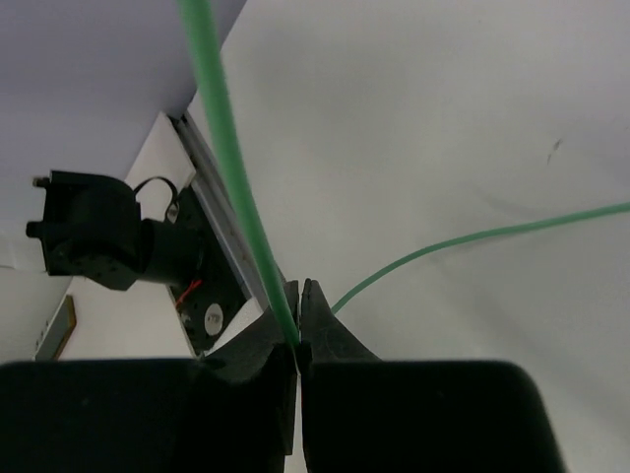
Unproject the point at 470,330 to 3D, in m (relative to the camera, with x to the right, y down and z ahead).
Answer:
(0.082, 0.049, 0.207)

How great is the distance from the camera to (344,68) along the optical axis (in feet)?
1.069

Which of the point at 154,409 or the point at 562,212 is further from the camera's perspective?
the point at 562,212

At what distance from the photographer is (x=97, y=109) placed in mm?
549

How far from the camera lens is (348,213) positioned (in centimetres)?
28.7

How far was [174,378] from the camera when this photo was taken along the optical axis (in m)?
0.033

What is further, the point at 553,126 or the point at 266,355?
the point at 553,126

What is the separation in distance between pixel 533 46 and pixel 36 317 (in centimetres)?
97.4

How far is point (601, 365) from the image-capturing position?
0.165 metres

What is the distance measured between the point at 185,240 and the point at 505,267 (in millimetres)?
298

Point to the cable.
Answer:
(221,148)

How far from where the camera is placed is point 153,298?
18.92 inches

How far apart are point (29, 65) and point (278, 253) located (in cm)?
42.9

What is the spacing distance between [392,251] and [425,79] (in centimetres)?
12.0

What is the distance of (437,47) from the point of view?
0.263 metres

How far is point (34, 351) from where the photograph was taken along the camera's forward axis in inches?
34.34

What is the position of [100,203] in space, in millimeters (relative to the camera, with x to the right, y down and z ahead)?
(-181, -30, 323)

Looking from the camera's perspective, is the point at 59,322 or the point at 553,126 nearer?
the point at 553,126
